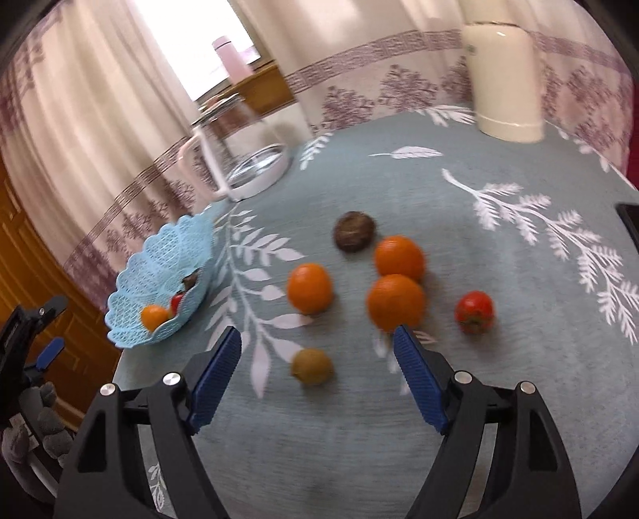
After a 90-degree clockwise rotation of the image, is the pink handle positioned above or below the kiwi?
Above.

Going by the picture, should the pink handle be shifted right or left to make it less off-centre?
Right.

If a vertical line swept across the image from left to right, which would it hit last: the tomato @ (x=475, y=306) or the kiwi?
The tomato.

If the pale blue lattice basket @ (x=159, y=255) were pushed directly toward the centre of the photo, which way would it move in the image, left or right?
Right.

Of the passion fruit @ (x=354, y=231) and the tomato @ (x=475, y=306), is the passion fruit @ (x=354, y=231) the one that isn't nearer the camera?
Yes.

